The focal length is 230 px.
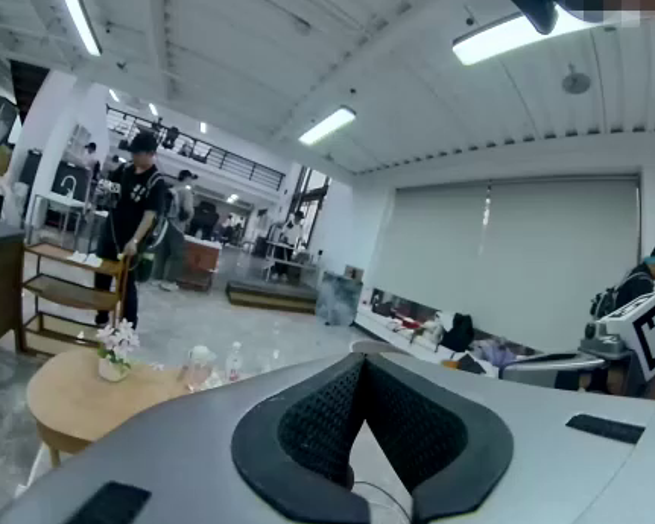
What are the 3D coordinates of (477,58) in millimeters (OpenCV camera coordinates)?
(862, -1208, 880)

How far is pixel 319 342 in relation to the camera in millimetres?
2847

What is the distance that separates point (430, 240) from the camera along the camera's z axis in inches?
120.46

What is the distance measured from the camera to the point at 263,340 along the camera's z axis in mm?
2480

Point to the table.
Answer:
(72, 400)

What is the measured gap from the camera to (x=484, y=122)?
1800 millimetres

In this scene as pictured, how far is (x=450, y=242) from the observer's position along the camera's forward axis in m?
2.789

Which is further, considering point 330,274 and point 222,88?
point 330,274

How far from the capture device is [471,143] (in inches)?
88.28

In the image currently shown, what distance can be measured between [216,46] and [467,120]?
110.76 inches

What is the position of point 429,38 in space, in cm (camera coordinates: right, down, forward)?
(71.1, -166.2, 114.8)

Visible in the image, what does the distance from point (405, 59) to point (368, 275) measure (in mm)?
3075

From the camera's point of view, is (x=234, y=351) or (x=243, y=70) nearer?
(x=234, y=351)

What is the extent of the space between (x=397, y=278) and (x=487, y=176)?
1943 mm

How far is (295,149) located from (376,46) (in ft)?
9.197

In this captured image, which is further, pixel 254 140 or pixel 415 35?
pixel 254 140

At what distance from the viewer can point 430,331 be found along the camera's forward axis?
8.466ft

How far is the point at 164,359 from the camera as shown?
1577mm
